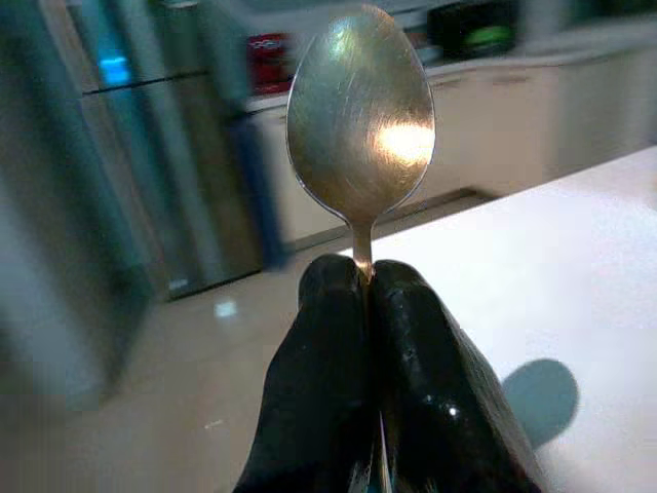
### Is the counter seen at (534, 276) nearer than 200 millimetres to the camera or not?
no

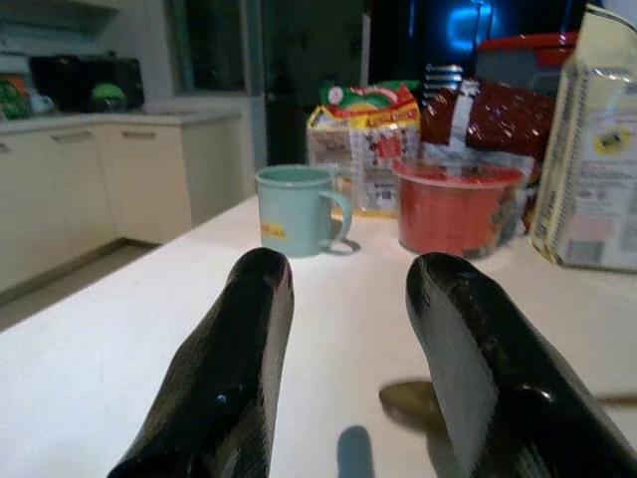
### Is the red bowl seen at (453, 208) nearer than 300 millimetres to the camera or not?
no

